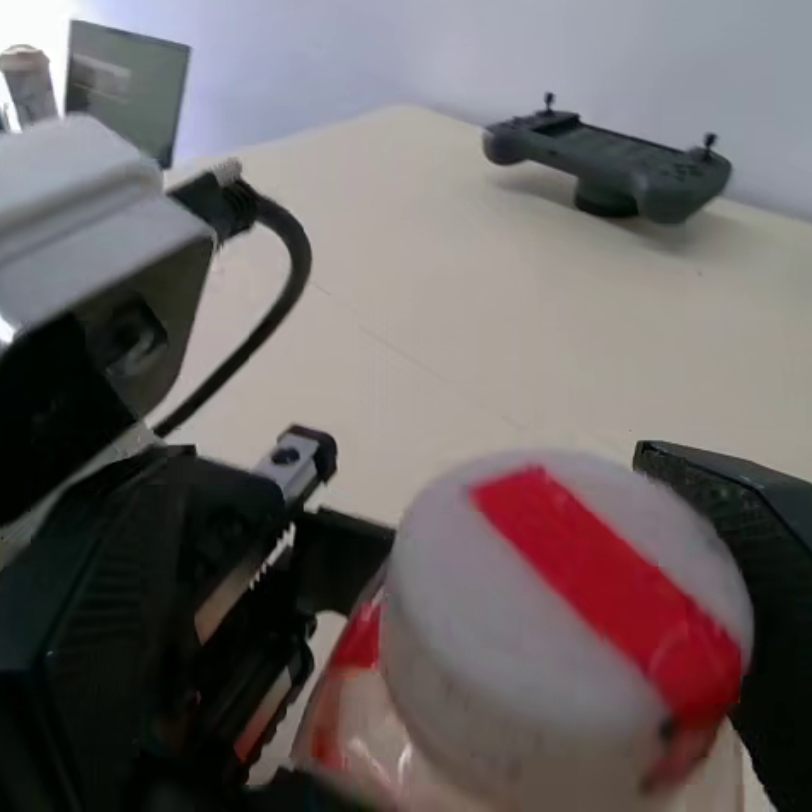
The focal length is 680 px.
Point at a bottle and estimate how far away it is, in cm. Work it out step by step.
Pixel: (550, 650)
Opposite edges: (343, 631), (751, 631)
Apparent span = 751 - 343 = 408 px
True span ≈ 4.4 cm
Distance = focal length * true span / apparent span = 680 * 4.4 / 408 = 7.3 cm
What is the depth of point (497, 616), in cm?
7.0
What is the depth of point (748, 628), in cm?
6.6
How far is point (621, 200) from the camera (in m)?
0.56
